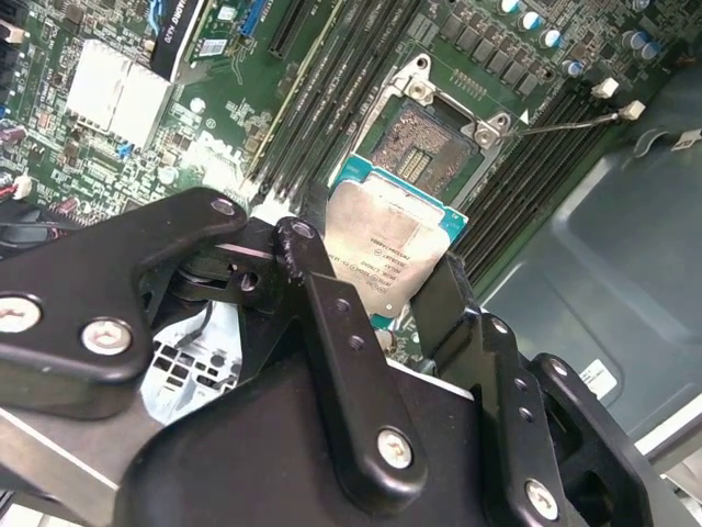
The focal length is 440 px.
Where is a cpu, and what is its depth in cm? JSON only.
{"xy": [389, 243], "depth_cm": 14.0}
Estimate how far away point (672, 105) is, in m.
0.23
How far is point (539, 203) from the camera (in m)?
0.27
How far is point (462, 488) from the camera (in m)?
0.07
